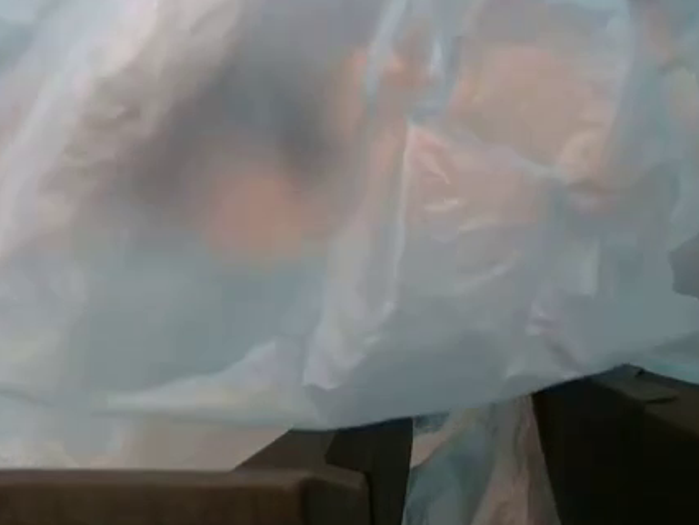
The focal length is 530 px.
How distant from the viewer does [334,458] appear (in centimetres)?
6.3

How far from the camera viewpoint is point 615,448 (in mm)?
61

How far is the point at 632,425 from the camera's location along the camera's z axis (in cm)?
5.9

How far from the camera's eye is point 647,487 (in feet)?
0.167

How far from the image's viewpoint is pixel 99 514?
1.50 inches

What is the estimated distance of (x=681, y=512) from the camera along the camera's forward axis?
0.133 ft

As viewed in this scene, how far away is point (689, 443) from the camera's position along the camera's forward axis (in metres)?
0.049

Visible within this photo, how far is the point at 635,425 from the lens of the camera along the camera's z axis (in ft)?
0.191
